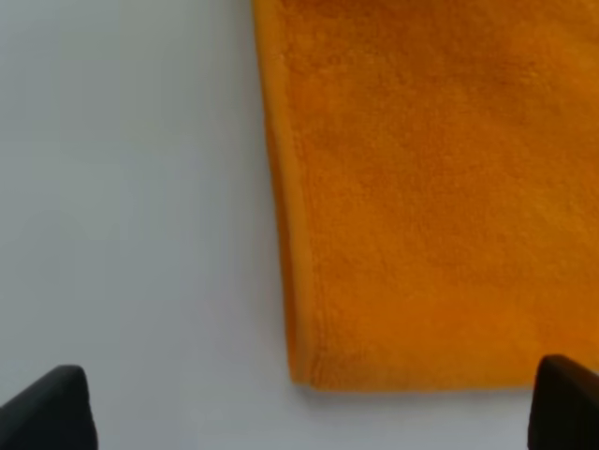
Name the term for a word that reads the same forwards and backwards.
A palindrome
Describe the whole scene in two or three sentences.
A piece of orange, soft-looking fabric with a hemmed edge lies on a plain pale grey surface. Two dark, rounded gripper tips show at the bottom left and bottom right corners. The view is close up and slightly blurry.
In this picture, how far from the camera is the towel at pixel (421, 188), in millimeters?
183 mm.
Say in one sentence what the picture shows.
The picture shows a close-up of an orange cloth lying on a light grey surface, with two dark gripper tips at the lower corners.
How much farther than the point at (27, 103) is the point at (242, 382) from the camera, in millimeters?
28 mm.
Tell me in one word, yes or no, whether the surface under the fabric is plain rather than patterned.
Yes
